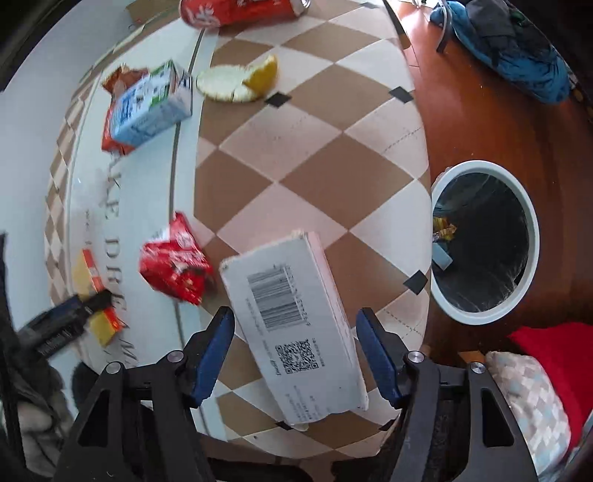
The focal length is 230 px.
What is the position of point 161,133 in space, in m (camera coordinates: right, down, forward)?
(-0.109, -0.098, 0.148)

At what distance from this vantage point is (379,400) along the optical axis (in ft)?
0.421

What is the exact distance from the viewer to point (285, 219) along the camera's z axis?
0.130 m

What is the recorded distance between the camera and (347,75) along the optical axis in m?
0.114

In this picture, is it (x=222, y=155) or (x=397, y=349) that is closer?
(x=397, y=349)

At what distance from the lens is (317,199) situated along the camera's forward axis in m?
0.125

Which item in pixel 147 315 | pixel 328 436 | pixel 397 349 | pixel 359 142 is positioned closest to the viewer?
pixel 397 349

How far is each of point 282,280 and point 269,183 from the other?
0.057 m

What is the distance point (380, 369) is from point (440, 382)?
27mm

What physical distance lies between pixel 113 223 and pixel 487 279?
567 millimetres

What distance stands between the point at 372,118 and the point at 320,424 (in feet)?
0.704

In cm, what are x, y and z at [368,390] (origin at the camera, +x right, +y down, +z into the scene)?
(5.1, 9.3, 12.7)

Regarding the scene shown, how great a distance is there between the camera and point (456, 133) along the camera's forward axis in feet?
1.479

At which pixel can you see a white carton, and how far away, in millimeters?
(296, 326), 122 millimeters

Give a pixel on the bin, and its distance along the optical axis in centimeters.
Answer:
[485, 312], 26.8 centimeters

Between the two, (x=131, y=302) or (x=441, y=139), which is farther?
(x=441, y=139)

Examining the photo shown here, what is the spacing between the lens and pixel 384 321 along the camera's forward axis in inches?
4.91

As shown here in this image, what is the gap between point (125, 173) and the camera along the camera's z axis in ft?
0.527

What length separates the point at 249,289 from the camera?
123 millimetres
